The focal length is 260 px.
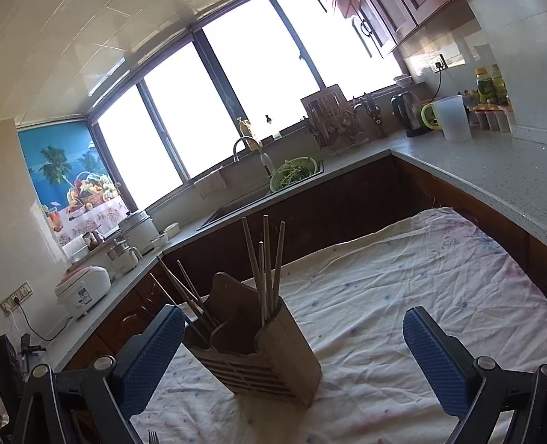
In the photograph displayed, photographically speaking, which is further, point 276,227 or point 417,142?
point 276,227

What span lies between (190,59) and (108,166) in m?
1.251

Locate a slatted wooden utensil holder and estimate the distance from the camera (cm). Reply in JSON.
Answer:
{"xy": [261, 352], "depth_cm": 24.0}

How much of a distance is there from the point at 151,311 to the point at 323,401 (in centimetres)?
126.0

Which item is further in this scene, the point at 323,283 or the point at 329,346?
the point at 323,283

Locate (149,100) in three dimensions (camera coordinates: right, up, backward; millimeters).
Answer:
(-1094, 1065, -1948)

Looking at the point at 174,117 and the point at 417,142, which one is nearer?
the point at 417,142

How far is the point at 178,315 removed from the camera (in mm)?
106

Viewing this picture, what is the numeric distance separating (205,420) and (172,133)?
2.166 metres

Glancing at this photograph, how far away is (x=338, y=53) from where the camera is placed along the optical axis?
5.266ft

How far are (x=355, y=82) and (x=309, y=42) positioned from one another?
46.1cm

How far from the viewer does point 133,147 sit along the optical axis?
212.0cm

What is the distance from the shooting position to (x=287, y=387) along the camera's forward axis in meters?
0.263

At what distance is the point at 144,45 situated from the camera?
5.282ft

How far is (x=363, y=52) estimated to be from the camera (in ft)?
4.890

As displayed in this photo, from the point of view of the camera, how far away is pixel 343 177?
1.213 metres

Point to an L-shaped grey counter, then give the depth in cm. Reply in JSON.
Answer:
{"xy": [501, 177], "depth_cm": 39.8}

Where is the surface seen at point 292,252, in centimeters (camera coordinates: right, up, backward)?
(10.2, -16.4, -139.7)

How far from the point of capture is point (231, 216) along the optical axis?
137.0 centimetres
